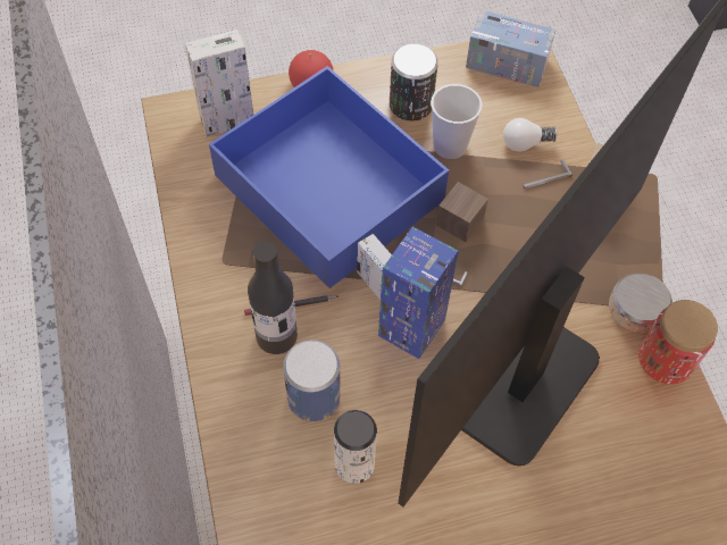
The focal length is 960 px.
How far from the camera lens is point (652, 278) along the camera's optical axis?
1397 mm

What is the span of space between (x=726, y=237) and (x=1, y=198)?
1934 millimetres

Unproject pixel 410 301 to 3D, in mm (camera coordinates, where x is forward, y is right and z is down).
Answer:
(1244, 61, 38)

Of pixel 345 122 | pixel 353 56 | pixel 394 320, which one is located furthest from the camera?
pixel 353 56

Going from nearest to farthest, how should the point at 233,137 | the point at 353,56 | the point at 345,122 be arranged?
the point at 233,137 < the point at 345,122 < the point at 353,56

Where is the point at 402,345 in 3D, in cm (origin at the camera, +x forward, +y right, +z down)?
(136.1, 5.6, 10.4)

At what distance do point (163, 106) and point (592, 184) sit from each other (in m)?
0.87

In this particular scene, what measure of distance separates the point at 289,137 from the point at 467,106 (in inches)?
11.53

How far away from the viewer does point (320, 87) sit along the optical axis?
5.112 ft

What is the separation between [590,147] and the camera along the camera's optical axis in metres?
1.56

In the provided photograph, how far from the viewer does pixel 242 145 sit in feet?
4.96

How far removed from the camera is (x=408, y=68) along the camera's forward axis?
1500mm

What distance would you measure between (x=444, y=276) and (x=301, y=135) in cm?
45.0

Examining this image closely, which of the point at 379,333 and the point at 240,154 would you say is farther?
the point at 240,154

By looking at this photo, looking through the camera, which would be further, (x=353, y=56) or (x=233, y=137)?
(x=353, y=56)

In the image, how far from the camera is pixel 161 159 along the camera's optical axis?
5.049ft

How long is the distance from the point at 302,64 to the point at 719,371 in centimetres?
137.1

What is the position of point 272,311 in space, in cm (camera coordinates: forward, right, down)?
(125.6, -12.0, 5.1)

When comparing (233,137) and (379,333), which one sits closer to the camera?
(379,333)

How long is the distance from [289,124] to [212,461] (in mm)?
576

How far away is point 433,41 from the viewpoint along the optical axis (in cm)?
287.5

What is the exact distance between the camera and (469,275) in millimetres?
1436

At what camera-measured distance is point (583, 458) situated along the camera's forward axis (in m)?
1.29
